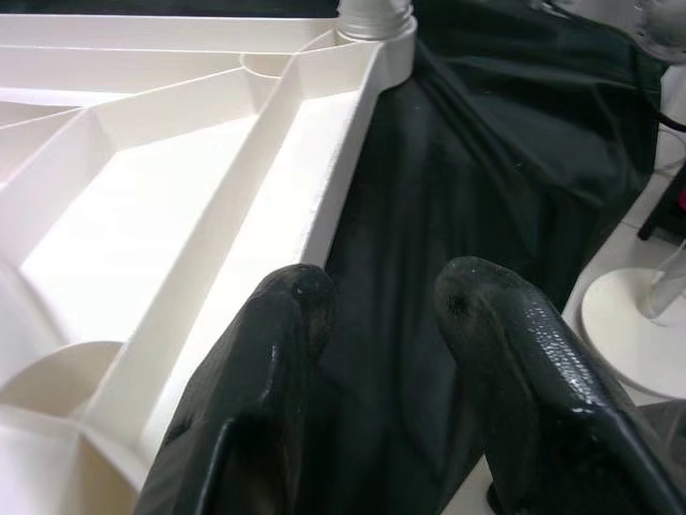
Q: which is nearer, the point at <319, 86> or the point at <474, 307>
Use a full sentence.
A: Between the point at <319, 86> and the point at <474, 307>, the one more in the foreground is the point at <474, 307>.
Q: camera to the point at <522, 386> distance pls
Use a full sentence.
A: The point at <522, 386> lies at roughly 6.2 centimeters from the camera.
Q: depth from camera for the point at <423, 201>
Use a full sentence.
A: The photo places the point at <423, 201> at a depth of 21.9 centimeters.
Q: Depth estimate for the point at <510, 304>, please. Use a full sentence.
A: The camera depth at the point at <510, 304> is 6.8 centimeters.
Q: The point at <627, 317> nearer to the lens than the point at <461, 368>?
A: no
Q: How long would a straight line from the point at <461, 368> to the point at <423, 201> be? Use a full sentence.
A: A string stretched from the point at <461, 368> to the point at <423, 201> would measure 14.2 centimeters.
Q: Let me check the distance from the point at <522, 386> to the point at <319, 86>. Use a full sentence.
A: The direct distance between the point at <522, 386> and the point at <319, 86> works out to 22.1 centimeters.
